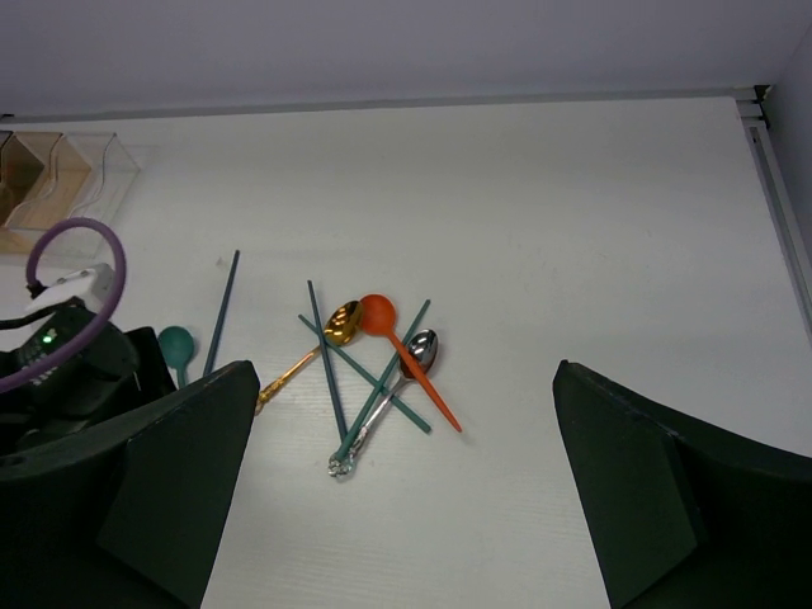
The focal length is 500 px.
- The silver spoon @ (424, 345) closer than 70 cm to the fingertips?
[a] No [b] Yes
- b
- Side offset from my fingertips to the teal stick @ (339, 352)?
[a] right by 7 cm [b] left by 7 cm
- b
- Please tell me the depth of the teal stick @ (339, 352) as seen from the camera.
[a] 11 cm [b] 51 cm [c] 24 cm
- b
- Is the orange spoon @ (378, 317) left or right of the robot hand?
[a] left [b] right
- a
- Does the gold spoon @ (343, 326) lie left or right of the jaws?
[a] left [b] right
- a
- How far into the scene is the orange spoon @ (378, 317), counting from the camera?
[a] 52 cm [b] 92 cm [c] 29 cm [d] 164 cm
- a
